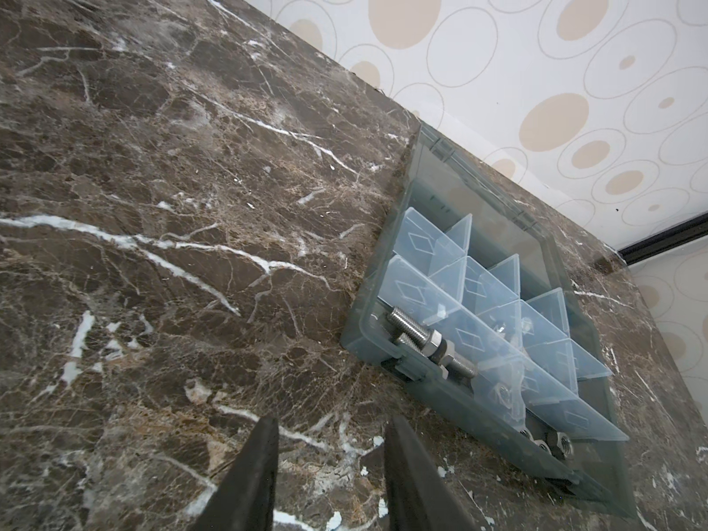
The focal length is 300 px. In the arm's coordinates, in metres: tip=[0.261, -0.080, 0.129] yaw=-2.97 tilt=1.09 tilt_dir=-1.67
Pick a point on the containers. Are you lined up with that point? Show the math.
Containers: at (484, 294)
Where the gripper would land if it went straight down: (237, 451)
Gap right in the image: about 0.231 m
Gap up in the image: about 0.136 m
Image right, in the arm's axes = (cos(yaw), sin(yaw)) = (cos(-2.97), sin(-2.97)) = (-0.985, -0.171)
Image up, in the arm's axes = (-sin(yaw), cos(yaw)) = (0.171, -0.985)
Move = gap right * image right + gap up * image up = 0.231 * (-0.985, -0.171) + 0.136 * (0.171, -0.985) = (-0.204, -0.173) m
Target = tip + move = (0.261, -0.080) + (-0.204, -0.173) = (0.057, -0.253) m
Distance to move = sqrt((-0.204)^2 + (-0.173)^2) = 0.267 m
Lined up (within 0.02 m)? 0.267 >= 0.02, so no
